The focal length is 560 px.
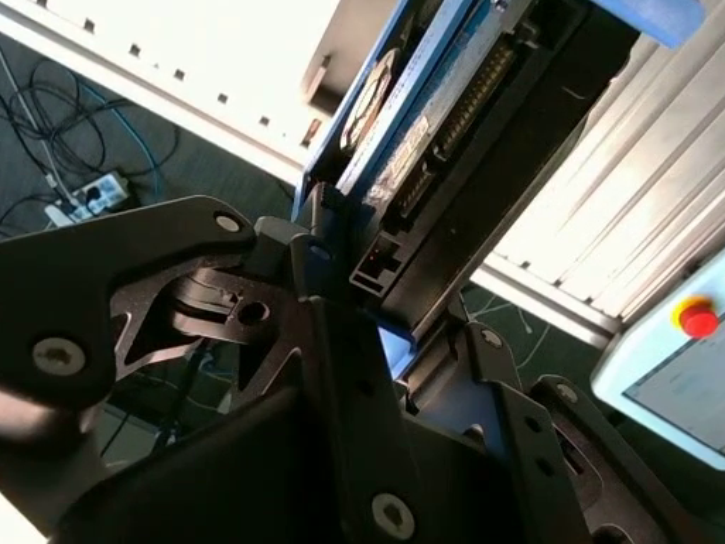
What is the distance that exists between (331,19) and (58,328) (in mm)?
420

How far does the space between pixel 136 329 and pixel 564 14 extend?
3.63 inches

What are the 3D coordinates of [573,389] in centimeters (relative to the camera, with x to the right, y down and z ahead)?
(4.7, 2.6, 12.7)

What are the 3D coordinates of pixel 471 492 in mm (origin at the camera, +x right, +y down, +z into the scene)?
(17, 34, 86)

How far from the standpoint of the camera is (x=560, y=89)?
10.5cm

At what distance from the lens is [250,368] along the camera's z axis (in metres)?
0.11

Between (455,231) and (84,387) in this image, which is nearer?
(84,387)

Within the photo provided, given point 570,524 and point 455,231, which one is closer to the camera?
point 570,524

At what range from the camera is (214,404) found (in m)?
1.75

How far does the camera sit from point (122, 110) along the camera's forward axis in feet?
4.41

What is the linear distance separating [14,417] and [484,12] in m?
0.11

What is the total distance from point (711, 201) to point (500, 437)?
51.7 centimetres

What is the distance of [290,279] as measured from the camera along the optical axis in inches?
4.34

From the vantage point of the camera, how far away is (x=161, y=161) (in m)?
1.41

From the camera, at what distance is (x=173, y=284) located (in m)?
0.10

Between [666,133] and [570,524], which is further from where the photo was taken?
[666,133]

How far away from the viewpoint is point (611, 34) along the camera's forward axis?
101 mm
